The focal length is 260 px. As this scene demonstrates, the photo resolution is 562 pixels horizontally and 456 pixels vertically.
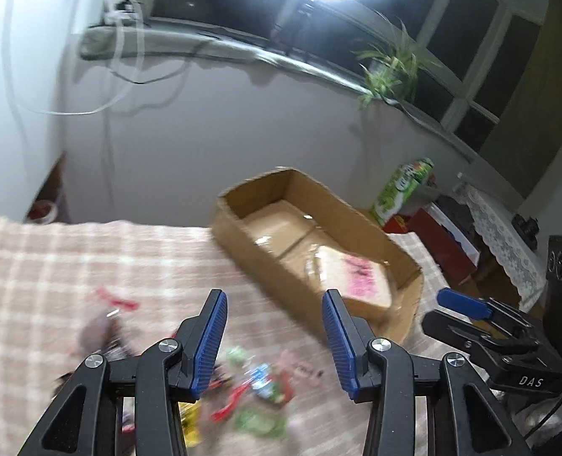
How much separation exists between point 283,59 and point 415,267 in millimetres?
535

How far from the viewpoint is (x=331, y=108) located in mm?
661

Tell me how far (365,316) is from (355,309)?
0.019 m

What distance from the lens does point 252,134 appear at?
0.659 m

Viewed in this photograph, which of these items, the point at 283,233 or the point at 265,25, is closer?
the point at 283,233

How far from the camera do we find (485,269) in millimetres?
1187

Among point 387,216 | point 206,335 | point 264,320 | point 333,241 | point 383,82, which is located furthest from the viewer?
point 387,216

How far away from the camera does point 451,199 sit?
1.044 meters

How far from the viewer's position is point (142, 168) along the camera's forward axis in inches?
24.50

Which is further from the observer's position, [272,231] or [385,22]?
[385,22]

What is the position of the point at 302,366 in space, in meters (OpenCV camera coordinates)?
(0.022, 0.140, 0.236)

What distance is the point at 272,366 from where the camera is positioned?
22.5 centimetres

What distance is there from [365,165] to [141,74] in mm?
747

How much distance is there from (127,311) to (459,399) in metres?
0.257

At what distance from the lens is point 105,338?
15.6 centimetres

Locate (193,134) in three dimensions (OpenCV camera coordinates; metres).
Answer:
(-0.222, -0.239, 0.607)

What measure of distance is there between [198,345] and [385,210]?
1005 mm

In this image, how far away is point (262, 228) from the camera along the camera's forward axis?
0.357 m

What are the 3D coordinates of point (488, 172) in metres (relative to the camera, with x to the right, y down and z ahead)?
(1.065, -0.284, 0.993)

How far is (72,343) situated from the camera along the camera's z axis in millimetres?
160

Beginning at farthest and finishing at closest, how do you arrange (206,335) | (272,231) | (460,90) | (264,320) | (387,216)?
(460,90)
(387,216)
(272,231)
(264,320)
(206,335)

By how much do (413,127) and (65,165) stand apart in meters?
1.111

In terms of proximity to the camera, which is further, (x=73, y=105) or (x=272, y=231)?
(x=73, y=105)
